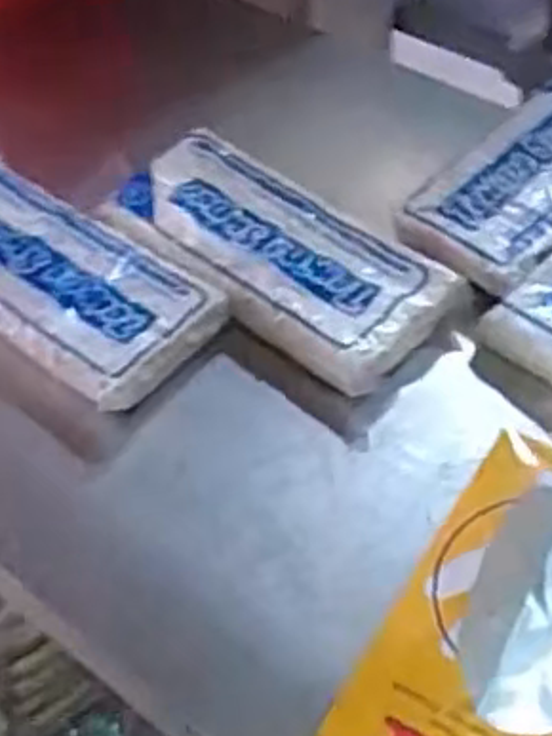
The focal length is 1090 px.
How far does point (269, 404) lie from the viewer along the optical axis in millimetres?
616

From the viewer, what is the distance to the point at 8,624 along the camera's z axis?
0.933 metres

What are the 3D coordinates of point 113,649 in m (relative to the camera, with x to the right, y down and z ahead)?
(-0.078, 0.134, 0.542)

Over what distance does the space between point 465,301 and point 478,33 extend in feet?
1.989

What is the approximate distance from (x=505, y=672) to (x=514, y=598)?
0.033m

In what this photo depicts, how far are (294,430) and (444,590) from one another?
0.132 metres

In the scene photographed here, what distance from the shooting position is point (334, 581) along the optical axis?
546mm

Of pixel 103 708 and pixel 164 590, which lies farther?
pixel 103 708

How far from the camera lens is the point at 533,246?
0.640 m

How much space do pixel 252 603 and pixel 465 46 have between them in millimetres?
793

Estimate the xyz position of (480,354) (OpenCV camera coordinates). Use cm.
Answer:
(11.7, -0.8, 62.6)

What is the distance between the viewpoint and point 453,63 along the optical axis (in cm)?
111.9

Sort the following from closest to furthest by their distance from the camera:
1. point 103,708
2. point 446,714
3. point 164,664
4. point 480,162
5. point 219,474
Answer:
1. point 446,714
2. point 164,664
3. point 219,474
4. point 480,162
5. point 103,708

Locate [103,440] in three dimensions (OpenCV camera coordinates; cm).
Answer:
(-9.3, 3.9, 60.0)

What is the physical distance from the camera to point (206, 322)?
62.5 centimetres

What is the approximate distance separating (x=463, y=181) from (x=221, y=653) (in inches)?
12.64

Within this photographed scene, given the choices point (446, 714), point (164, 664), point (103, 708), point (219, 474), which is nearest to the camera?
point (446, 714)

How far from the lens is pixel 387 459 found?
589mm

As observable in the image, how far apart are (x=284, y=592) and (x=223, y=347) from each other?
151 millimetres

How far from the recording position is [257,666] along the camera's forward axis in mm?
520

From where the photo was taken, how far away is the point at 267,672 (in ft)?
1.694

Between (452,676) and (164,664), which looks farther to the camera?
(164,664)
